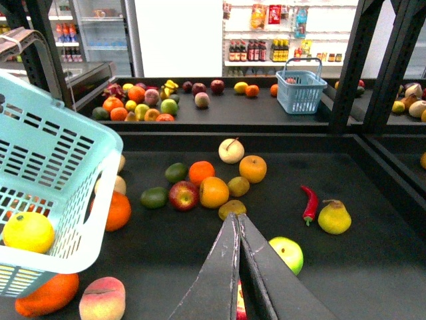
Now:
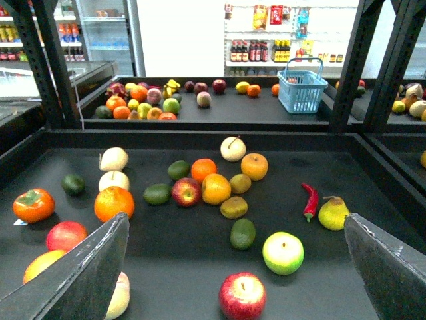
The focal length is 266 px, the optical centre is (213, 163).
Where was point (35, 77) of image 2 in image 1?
[30, 79]
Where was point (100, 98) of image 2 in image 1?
[97, 99]
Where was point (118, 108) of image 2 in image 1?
[115, 109]
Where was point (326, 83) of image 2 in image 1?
[325, 83]
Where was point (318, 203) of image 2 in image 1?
[318, 206]
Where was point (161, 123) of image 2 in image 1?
[158, 125]
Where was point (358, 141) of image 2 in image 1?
[358, 142]
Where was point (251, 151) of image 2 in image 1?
[250, 153]
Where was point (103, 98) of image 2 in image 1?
[100, 99]
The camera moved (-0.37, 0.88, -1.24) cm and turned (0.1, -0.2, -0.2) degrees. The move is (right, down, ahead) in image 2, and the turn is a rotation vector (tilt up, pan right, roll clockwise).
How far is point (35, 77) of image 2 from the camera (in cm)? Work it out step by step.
Same point in image 1: (30, 79)
Lens distortion: small
Corrected for the turn = (30, 79) rotated by (-0.1, 0.2, 0.2) degrees = (32, 79)
Shift in x = 32 - 35 = -3 px, too small to triangulate
Depth ≈ 91.6 cm
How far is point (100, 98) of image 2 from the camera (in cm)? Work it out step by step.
Same point in image 1: (97, 99)
Lens distortion: small
Corrected for the turn = (97, 99) rotated by (-0.1, 0.2, 0.2) degrees = (98, 99)
Shift in x = 98 - 100 = -2 px, too small to triangulate
Depth ≈ 136.7 cm
